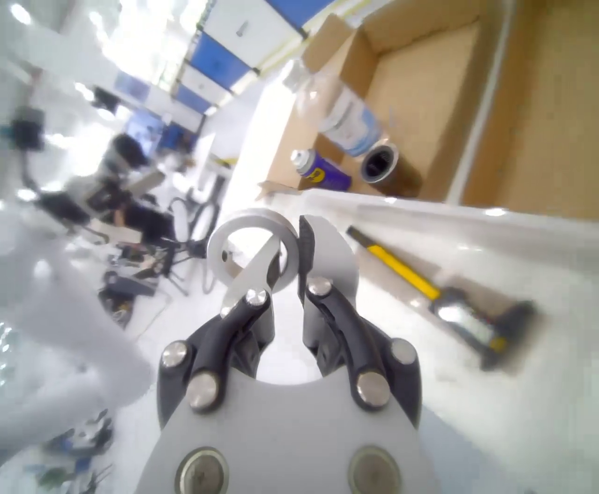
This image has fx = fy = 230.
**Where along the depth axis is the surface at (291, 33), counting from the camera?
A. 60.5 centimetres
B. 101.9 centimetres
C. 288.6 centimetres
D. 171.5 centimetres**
C.

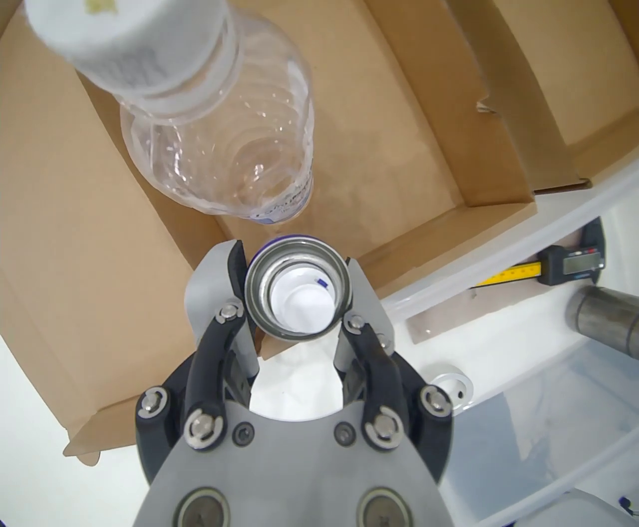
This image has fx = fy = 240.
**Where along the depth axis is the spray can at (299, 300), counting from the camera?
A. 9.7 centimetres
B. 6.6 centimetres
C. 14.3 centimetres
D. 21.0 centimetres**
A.

